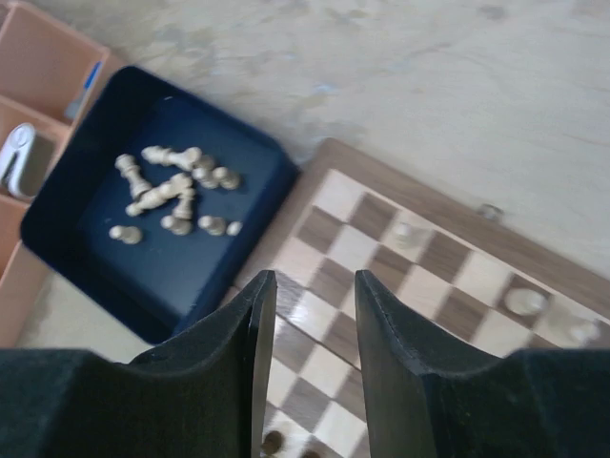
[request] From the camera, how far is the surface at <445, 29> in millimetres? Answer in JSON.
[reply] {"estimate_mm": 359}
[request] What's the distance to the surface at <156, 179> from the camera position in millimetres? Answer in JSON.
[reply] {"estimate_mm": 400}
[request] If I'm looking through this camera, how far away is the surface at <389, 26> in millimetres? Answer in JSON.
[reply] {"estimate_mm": 373}
